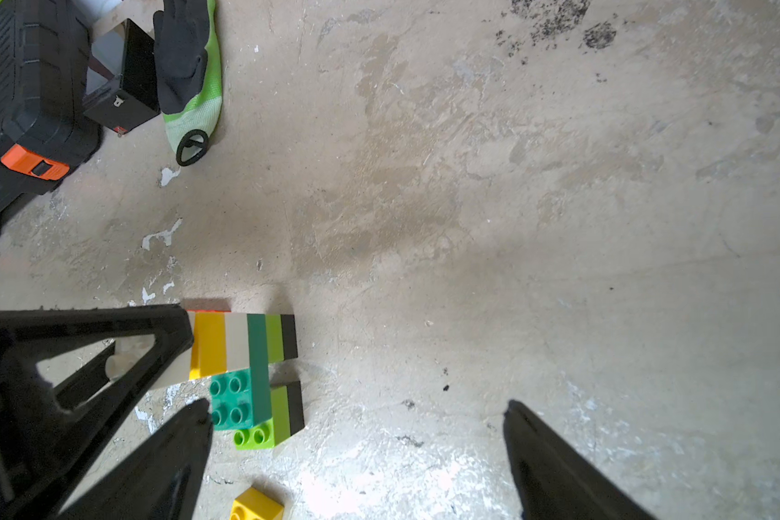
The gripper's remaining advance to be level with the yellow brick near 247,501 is 2.3 in.
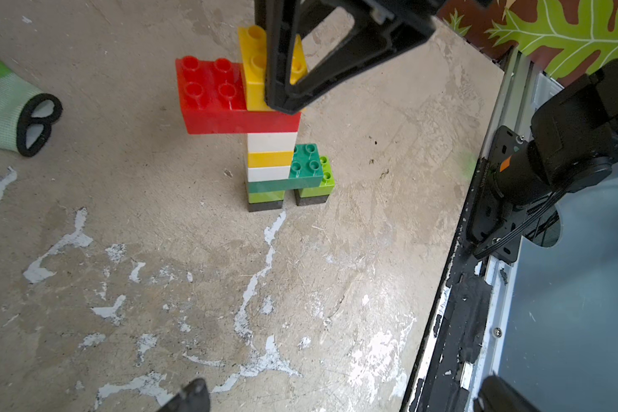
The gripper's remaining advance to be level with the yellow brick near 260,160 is 5.2 in.
